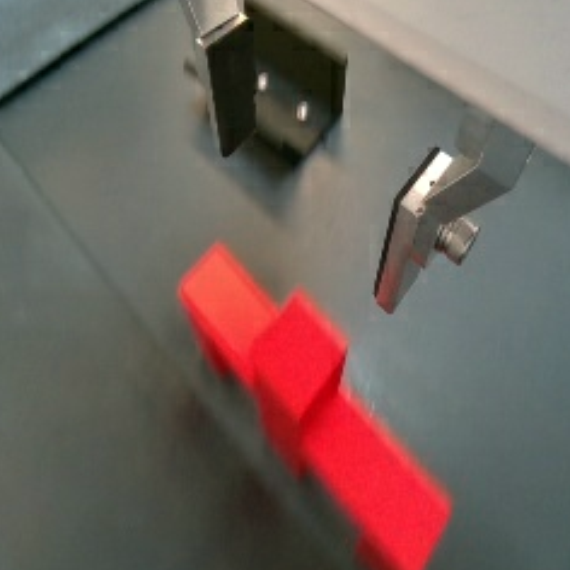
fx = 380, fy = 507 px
What's the camera depth reading for the spot at x=189, y=44?
Options: 41.6 cm | 26.3 cm | 16.6 cm
=> 41.6 cm
The spot at x=131, y=327 and the spot at x=373, y=452: which of them is farther from the lens?
Options: the spot at x=131, y=327 | the spot at x=373, y=452
=> the spot at x=131, y=327
Need to know the nearer one: the spot at x=56, y=327 or the spot at x=22, y=457.
Options: the spot at x=56, y=327 | the spot at x=22, y=457
=> the spot at x=22, y=457
What's the range from the camera to the spot at x=542, y=450?
Options: 50.0 cm | 23.7 cm | 105.3 cm
=> 23.7 cm
For this image, determine the depth of the spot at x=192, y=537.
Options: 71.0 cm | 9.3 cm | 36.1 cm | 18.3 cm
=> 18.3 cm
